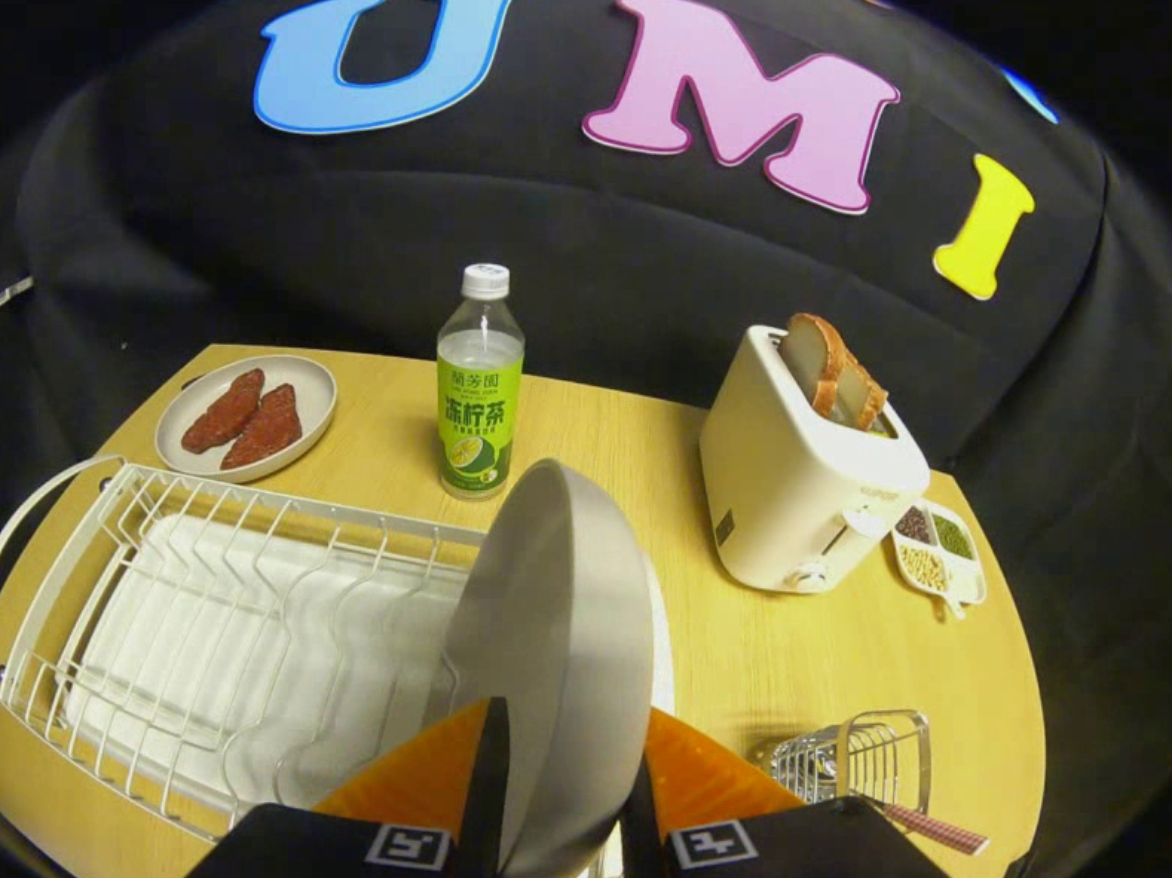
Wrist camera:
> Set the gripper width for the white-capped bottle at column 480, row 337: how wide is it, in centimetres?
5.5 centimetres.
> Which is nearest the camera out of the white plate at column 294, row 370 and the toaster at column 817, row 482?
The toaster.
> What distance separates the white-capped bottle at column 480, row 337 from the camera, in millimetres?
292 millimetres.
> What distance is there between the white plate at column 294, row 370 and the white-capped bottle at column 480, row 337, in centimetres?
29.2 centimetres.
